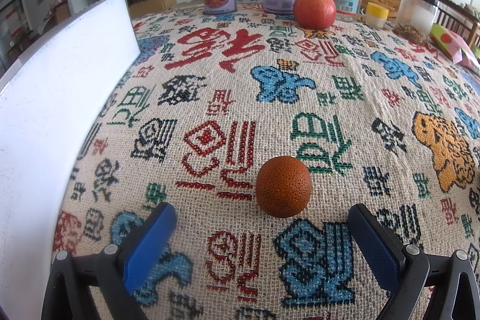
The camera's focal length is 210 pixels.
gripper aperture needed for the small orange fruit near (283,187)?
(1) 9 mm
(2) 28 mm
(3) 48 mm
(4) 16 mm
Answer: 2
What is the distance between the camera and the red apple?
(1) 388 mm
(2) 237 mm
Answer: 2
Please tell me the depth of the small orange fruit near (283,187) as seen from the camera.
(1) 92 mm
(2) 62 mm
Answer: 1
